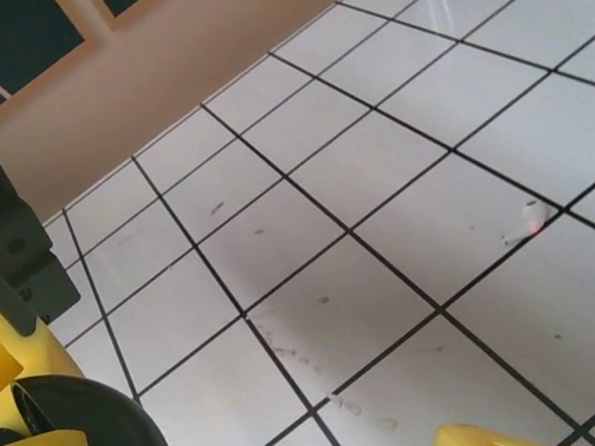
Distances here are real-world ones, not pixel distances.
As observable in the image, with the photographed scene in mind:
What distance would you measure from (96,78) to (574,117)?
19.67 inches

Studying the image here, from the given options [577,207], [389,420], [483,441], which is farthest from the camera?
[577,207]

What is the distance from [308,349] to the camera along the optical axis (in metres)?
0.359

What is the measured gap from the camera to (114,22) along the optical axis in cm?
62.3

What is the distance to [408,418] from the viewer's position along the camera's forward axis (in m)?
0.304

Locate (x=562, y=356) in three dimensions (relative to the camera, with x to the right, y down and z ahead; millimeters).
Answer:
(139, 71, 296)

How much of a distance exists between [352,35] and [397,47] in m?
0.067

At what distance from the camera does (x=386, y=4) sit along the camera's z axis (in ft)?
2.010

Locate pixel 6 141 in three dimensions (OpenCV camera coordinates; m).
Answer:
(-0.338, -0.095, 0.613)

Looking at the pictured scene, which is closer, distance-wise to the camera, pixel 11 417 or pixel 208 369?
pixel 11 417

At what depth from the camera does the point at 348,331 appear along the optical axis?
0.357 metres

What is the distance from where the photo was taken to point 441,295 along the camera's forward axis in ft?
1.143

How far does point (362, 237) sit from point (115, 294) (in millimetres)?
227

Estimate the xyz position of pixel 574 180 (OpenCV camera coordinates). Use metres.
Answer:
(0.176, -0.026, 0.367)

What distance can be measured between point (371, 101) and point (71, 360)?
1.398ft

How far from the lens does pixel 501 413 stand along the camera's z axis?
288mm

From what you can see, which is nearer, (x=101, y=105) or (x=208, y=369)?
(x=208, y=369)

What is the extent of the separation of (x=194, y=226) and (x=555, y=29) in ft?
1.124

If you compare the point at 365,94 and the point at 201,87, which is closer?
the point at 365,94

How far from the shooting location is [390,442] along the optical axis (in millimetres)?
299

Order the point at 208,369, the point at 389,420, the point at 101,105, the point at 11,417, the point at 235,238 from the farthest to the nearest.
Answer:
the point at 101,105 → the point at 235,238 → the point at 208,369 → the point at 389,420 → the point at 11,417

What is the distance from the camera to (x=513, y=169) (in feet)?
1.288

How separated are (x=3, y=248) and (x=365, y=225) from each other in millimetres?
283
